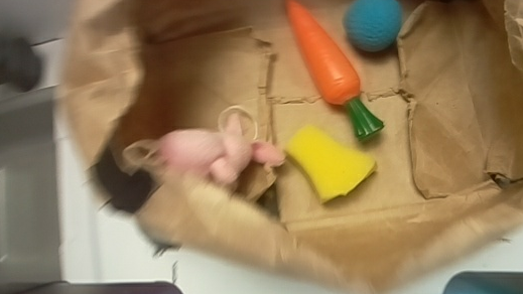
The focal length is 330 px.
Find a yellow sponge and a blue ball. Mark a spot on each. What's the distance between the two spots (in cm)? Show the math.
Yellow sponge: pixel (336, 167), depth ≈ 22.3 cm
Blue ball: pixel (374, 16), depth ≈ 22.6 cm
Gap across the image ≈ 10.9 cm
Depth gap = 22.6 - 22.3 = 0.3 cm
Straight-line distance = sqrt(gap across the image^2 + depth gap^2) = sqrt(10.9^2 + 0.3^2) = 10.9 cm
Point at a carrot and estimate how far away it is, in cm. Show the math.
Position in the image: (334, 76)
Edge pixels: (311, 77), (345, 58)
Span in the image = sqrt((345 - 311)^2 + (77 - 58)^2) = 39 px
True span ≈ 2.8 cm
Distance from the camera = focal length * true span / span in the image = 330 * 2.8 / 39 = 23.7 cm
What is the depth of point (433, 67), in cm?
24.8
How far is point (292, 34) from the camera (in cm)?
25.7
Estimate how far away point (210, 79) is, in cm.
25.5
